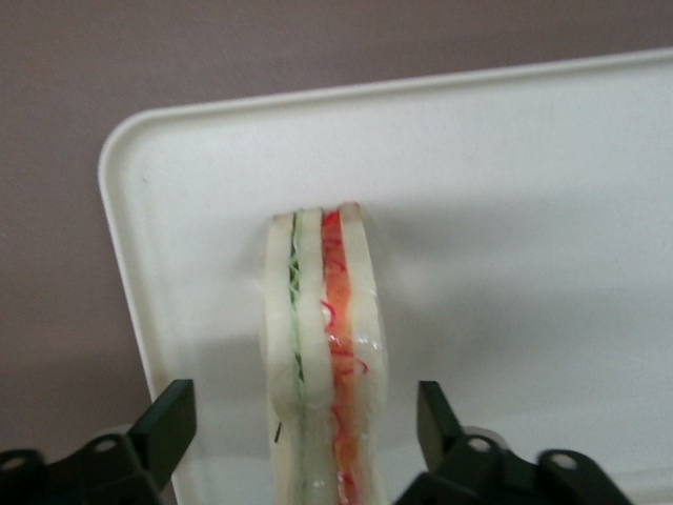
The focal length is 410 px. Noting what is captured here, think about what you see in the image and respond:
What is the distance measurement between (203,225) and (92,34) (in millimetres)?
107

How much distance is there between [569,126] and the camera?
21.7 cm

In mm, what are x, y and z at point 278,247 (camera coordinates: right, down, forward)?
(-28, -5, 189)

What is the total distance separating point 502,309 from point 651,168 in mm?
111

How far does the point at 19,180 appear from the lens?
0.702 feet

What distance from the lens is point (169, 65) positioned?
20.4cm

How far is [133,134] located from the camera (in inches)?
8.21

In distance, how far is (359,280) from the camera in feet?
0.541

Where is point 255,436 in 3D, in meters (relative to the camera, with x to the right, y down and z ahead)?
(-0.051, 0.108, 0.247)

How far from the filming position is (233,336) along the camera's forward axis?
0.765 feet

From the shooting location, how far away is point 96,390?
24.0 centimetres

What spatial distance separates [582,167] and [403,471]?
0.687 feet

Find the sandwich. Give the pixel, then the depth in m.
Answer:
[321,347], 0.150 m

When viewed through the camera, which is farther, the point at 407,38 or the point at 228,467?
the point at 228,467

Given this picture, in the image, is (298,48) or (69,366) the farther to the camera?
(69,366)

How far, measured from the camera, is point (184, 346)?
23.3 cm

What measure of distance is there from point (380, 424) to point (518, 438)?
89mm
